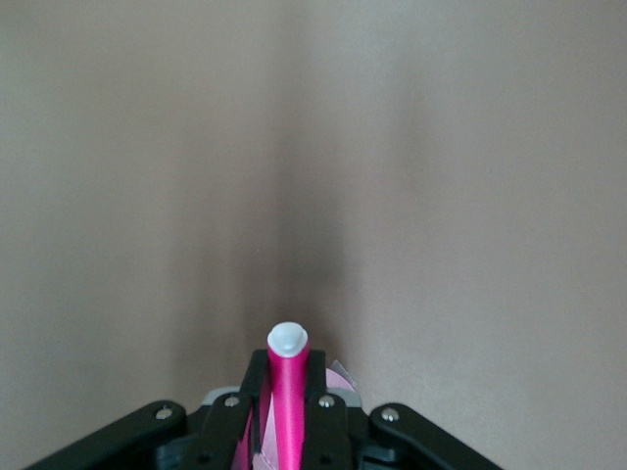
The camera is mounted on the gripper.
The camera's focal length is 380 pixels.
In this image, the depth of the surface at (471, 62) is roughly 13.1 inches.
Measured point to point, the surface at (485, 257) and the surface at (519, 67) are 6.9 inches apart.
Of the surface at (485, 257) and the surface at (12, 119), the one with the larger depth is the surface at (12, 119).
